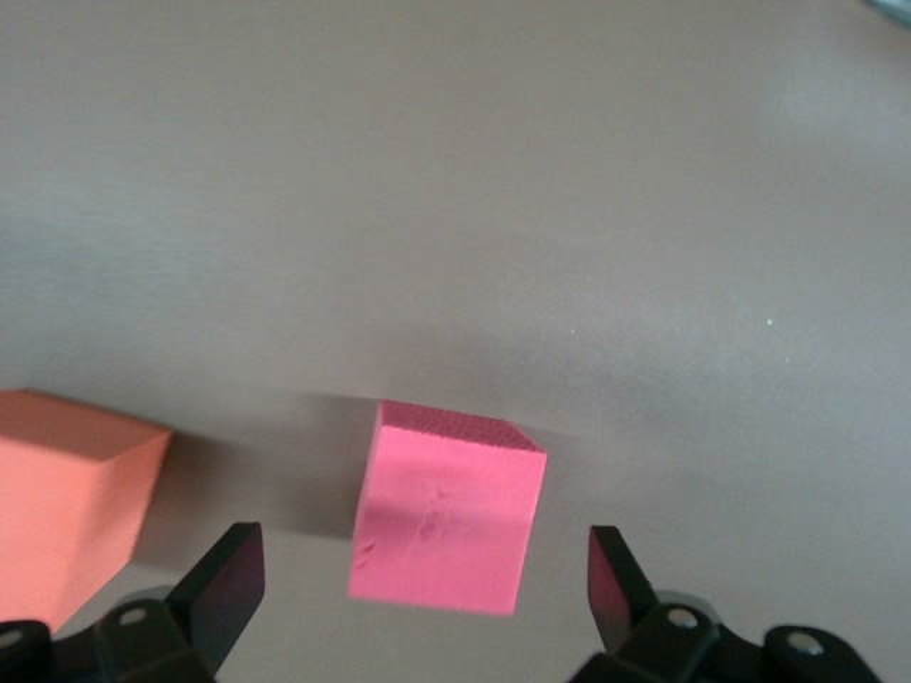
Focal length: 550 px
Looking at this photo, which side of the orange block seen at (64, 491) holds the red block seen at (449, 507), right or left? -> right
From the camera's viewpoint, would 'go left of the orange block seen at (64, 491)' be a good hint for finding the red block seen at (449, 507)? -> no
